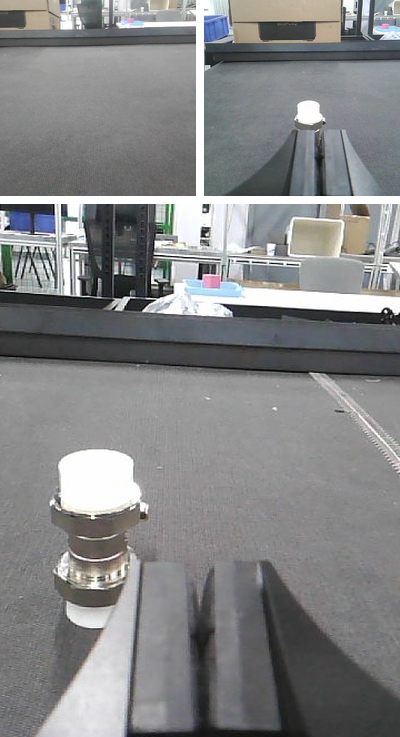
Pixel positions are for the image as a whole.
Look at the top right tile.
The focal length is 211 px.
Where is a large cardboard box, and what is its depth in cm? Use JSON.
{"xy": [285, 7], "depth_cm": 86.1}
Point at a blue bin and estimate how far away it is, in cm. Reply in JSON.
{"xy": [204, 26], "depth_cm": 125.8}
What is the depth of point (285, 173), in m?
0.074
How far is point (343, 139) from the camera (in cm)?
9.6
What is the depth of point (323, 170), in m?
0.077
